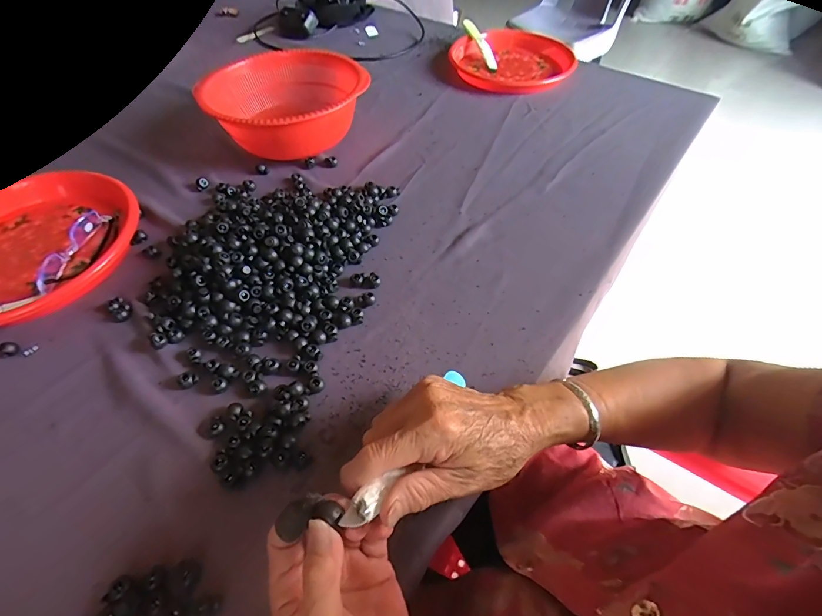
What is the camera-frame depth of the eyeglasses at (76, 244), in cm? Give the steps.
Opposite edges: (103, 214), (37, 295)
Physical size across the line of sight ≈ 12.4 cm
Size in pixels = sqrt((103 - 37)^2 + (295 - 214)^2) = 104 px
Focal length ≈ 390 px
Distance = focal length * physical size / size in pixels = 390 * 12.4 / 104 = 46.5 cm
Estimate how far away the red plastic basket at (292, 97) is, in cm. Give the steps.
Opposite edges: (192, 95), (371, 78)
Physical size across the line of sight ≈ 26.4 cm
Size in pixels = sqrt((371 - 192)^2 + (95 - 78)^2) = 180 px
Distance = focal length * physical size / size in pixels = 390 * 26.4 / 180 = 57.2 cm
